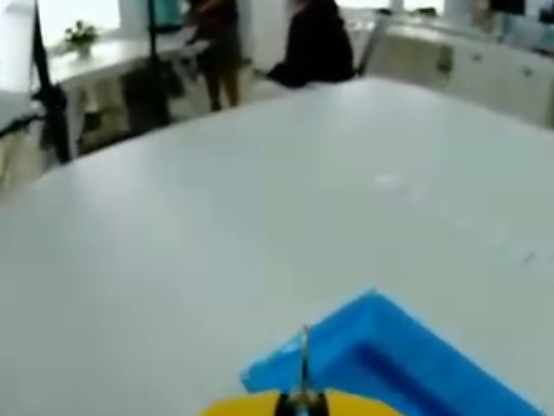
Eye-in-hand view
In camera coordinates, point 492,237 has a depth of 0.398 meters.
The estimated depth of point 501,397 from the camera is 0.186 meters.
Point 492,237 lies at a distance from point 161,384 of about 0.402 meters.
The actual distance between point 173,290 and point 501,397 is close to 0.306 meters.
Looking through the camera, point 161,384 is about 0.263 meters away.
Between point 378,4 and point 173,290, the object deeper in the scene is point 378,4.
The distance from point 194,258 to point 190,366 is 0.140 meters.
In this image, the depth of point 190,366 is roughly 0.278 meters.
